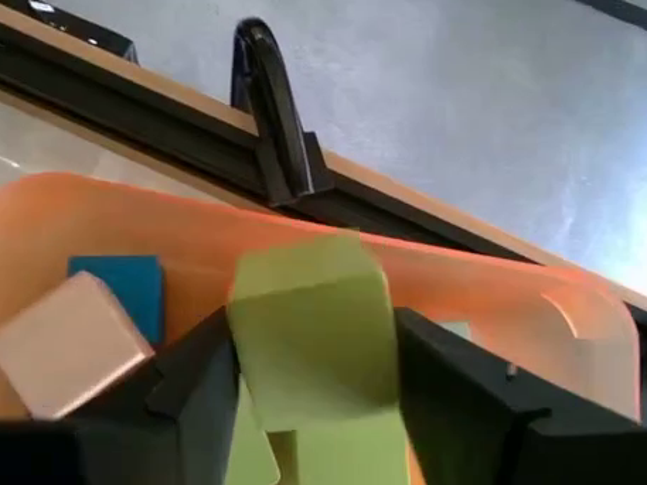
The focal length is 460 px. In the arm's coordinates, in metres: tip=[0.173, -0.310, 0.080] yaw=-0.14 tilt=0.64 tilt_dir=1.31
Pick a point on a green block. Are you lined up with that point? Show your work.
Green block: pixel (312, 332)
Where the gripper would land if lowered vertically: (311, 330)
Offset right in the picture ≈ -0.004 m
Offset up in the picture ≈ -0.003 m
Picture right, in the arm's axes = (cos(yaw), sin(yaw)) = (cos(-0.14), sin(-0.14)) = (0.990, -0.140)
Picture up, in the arm's axes = (-sin(yaw), cos(yaw)) = (0.140, 0.990)
Move = offset right × picture right + offset up × picture up = -0.004 × (0.990, -0.140) + (-0.003) × (0.140, 0.990) = (-0.004, -0.002) m
New position = tip + move = (0.173, -0.310) + (-0.004, -0.002) = (0.169, -0.312) m
Length of the move = √((-0.004)² + (-0.002)²) = 0.004 m
Lined up (within 0.02 m)? 0.004 < 0.02, so yes
